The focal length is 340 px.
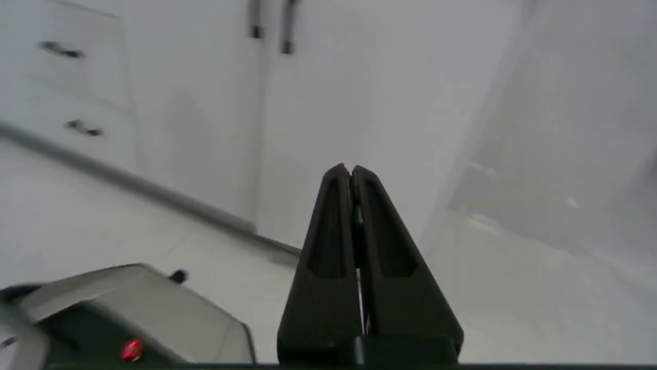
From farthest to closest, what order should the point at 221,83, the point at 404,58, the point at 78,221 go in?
1. the point at 78,221
2. the point at 221,83
3. the point at 404,58

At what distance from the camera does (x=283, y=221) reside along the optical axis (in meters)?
0.892

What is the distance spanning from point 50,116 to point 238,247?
0.724m

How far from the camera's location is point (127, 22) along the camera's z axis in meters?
0.726

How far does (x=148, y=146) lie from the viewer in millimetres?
922

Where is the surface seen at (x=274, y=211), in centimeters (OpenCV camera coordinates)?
(-13.3, 6.7, 88.6)

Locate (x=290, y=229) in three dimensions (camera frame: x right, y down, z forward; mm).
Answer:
(-94, 118, 899)

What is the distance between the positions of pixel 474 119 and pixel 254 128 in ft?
1.518

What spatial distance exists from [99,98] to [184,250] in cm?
47.0

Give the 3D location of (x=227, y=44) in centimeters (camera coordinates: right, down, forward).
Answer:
(-19.7, -28.4, 67.1)

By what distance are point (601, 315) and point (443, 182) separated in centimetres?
71.8

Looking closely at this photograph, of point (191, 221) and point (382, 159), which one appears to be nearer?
point (382, 159)

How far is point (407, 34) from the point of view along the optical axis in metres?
0.533

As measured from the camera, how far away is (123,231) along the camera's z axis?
94.3cm

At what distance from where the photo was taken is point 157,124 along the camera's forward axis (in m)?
0.864

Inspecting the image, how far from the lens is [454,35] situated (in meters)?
0.510

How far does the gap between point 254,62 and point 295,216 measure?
388mm

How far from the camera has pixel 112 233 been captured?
0.935m

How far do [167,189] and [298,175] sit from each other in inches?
21.68

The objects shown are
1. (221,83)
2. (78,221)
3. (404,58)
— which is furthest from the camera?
(78,221)

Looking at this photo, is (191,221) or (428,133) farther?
(191,221)

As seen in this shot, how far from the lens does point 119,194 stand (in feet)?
3.441

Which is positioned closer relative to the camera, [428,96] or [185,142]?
[428,96]
